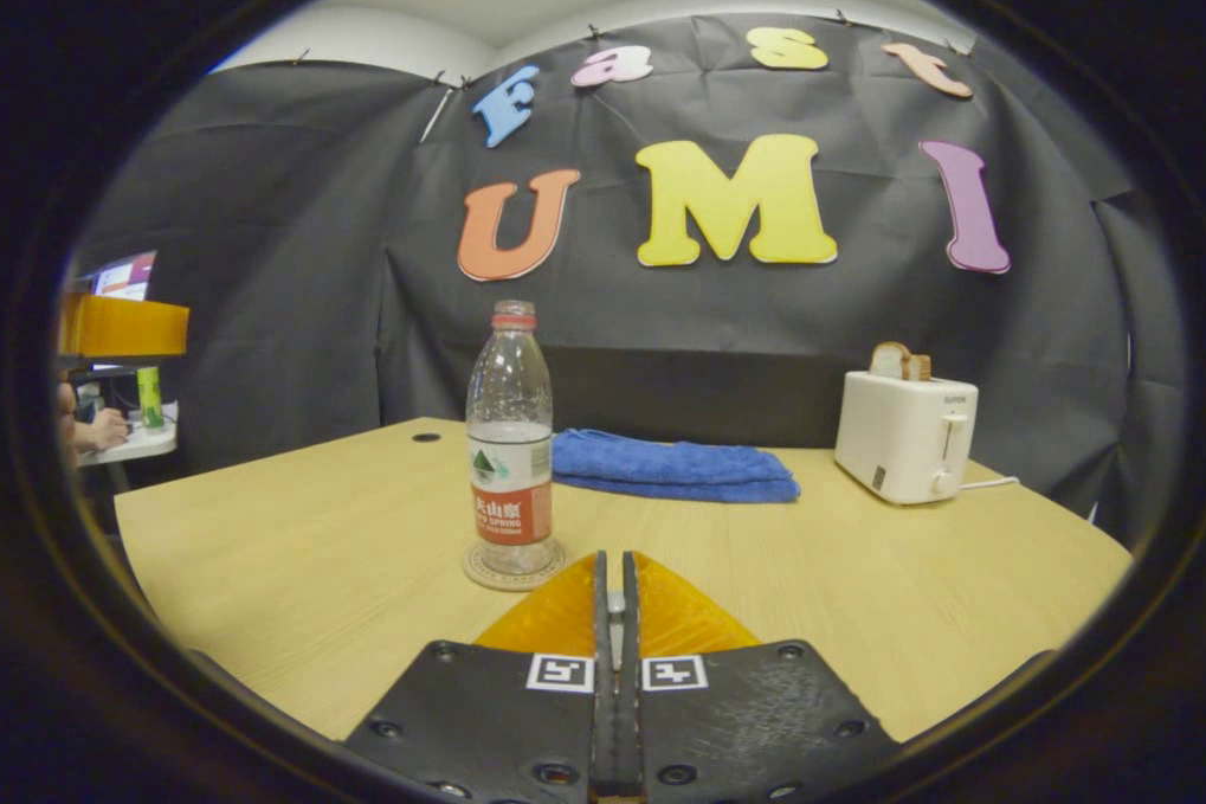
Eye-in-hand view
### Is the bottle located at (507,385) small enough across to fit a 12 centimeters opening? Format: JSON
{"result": true}

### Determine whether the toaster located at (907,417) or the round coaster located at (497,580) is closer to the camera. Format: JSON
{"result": "round coaster"}

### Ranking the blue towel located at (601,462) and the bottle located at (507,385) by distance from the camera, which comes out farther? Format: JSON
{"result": "blue towel"}

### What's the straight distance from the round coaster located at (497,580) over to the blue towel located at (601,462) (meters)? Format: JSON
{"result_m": 0.309}

